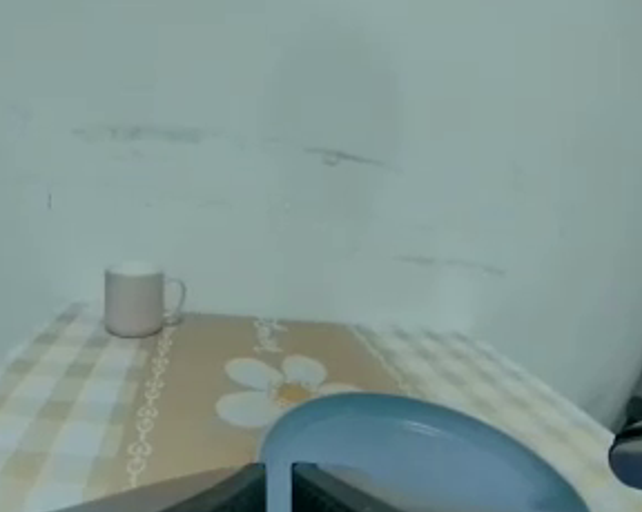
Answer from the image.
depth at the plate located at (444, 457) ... 26.3 cm.
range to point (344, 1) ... 50.2 cm.
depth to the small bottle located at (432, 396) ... No small bottle visible.
